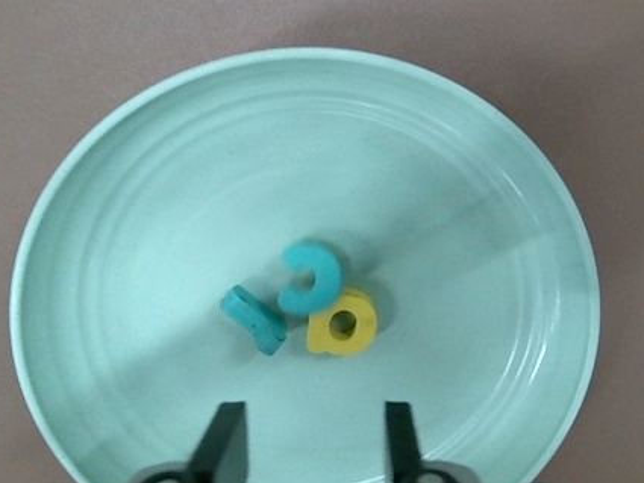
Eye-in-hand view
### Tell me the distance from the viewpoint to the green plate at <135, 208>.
0.201 meters

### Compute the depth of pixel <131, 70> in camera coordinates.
0.197 meters

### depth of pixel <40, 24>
0.192 meters

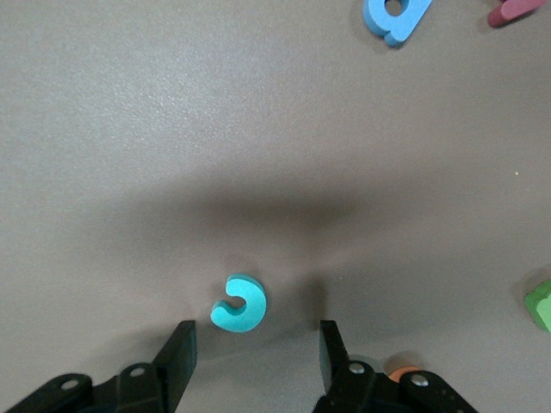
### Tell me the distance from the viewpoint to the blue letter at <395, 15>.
0.139 meters

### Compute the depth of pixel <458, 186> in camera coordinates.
0.157 meters

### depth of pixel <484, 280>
0.167 meters

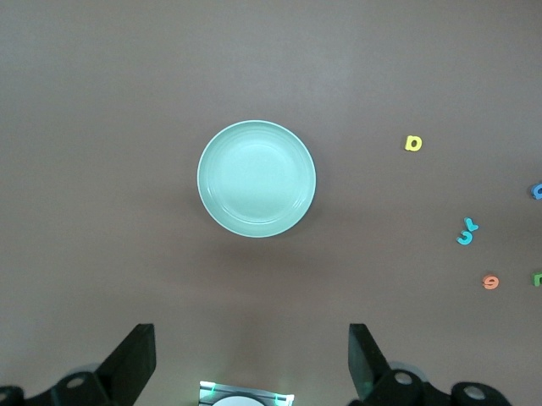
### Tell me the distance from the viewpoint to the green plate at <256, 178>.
0.563 meters

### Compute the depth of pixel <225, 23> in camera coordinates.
0.514 meters

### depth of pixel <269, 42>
0.518 meters

